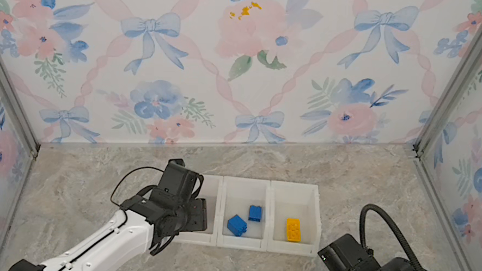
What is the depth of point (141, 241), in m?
0.61
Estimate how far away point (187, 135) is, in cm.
123.8
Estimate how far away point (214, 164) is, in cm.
119.7
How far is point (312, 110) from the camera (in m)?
1.18
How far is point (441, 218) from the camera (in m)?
1.09
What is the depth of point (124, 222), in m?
0.60
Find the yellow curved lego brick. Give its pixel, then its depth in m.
(294, 228), 1.027 m
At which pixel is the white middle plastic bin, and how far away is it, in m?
(245, 203), 1.088 m
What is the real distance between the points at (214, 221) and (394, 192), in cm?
52.8
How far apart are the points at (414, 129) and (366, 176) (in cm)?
23.7
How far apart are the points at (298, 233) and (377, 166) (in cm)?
37.0
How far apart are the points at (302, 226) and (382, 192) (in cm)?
26.7
